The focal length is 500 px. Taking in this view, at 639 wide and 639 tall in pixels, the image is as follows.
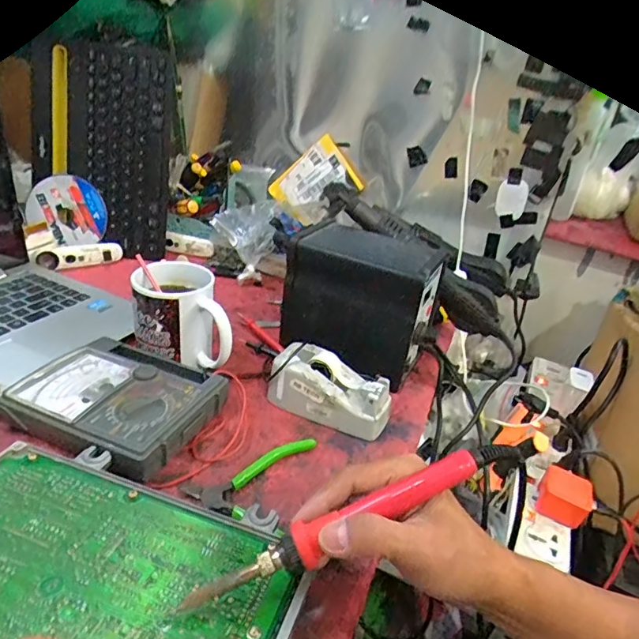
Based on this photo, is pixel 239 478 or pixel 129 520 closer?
pixel 129 520

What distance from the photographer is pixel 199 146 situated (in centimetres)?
95.0

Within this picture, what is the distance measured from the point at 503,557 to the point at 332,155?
2.112 feet

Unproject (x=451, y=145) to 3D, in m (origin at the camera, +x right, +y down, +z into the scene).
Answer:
(0.199, -0.262, 0.760)

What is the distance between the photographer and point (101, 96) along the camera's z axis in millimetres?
714

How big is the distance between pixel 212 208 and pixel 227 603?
2.027 feet

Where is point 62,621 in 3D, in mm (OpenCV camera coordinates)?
(-138, 163, 270)

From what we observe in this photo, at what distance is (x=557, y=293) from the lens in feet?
2.96

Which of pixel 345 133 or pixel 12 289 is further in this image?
pixel 345 133

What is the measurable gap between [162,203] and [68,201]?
0.13 m

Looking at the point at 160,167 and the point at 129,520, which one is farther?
the point at 160,167

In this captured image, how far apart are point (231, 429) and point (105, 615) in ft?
0.66

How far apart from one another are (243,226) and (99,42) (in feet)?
1.04

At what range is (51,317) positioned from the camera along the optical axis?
574 mm

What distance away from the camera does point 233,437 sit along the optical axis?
17.78 inches

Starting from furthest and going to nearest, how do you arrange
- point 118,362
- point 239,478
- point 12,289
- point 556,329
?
point 556,329
point 12,289
point 118,362
point 239,478

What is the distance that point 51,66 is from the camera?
2.300 feet

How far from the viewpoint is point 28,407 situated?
1.336 feet

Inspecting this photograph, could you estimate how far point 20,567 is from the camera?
294 mm

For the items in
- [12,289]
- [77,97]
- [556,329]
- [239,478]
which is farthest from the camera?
[556,329]

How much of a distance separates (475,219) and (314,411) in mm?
450

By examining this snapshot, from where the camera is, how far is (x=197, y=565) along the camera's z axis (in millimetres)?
305

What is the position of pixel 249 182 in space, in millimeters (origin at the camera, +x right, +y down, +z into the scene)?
(-127, -246, 905)
